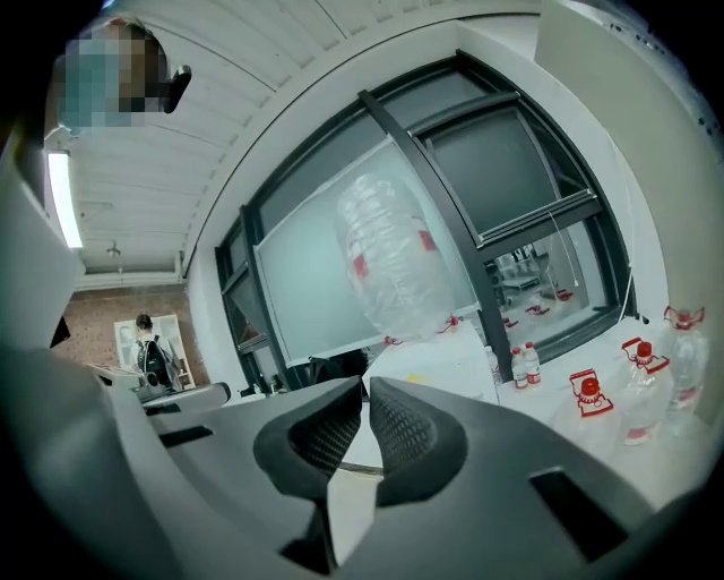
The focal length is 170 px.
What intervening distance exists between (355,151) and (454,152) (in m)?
0.835

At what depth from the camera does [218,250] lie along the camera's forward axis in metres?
2.279

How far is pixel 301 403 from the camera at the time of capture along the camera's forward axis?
72mm

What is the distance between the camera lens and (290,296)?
5.082 ft

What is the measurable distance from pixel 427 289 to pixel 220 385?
41.9cm

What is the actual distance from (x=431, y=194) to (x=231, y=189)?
215.9 cm

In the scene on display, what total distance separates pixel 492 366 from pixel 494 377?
76mm

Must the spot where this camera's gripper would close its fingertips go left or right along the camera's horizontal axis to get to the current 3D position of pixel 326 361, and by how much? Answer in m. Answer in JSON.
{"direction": "left", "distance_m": 0.272}

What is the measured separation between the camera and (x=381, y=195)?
44.0 centimetres

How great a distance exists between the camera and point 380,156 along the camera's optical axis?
1097mm

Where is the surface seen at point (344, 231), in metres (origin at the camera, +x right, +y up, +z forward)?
(-0.060, 0.178, 0.503)

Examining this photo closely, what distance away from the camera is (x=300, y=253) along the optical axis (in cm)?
146.9

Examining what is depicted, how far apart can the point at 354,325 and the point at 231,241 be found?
2.468 metres

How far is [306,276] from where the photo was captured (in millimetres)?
1448

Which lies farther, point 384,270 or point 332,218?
point 332,218

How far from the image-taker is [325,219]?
1.339 m

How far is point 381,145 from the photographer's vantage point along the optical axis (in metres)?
1.080

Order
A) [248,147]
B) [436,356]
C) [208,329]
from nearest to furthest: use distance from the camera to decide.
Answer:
[436,356] < [248,147] < [208,329]

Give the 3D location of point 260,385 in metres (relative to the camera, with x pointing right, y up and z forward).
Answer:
(-1.408, -1.299, 1.945)

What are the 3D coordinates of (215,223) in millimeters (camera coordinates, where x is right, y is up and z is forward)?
(-2085, 933, 1862)

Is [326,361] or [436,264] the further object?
[326,361]

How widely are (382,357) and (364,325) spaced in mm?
732

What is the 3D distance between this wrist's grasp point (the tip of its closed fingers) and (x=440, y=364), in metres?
0.328

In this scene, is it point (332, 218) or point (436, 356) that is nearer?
point (436, 356)

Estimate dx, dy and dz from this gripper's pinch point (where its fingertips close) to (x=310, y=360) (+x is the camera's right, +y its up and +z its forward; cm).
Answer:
(-40.8, -49.2, 112.8)

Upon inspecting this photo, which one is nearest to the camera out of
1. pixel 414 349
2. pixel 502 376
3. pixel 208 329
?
pixel 414 349

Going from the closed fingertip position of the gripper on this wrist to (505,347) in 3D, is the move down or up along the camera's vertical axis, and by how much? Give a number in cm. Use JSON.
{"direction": "down", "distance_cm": 24.6}
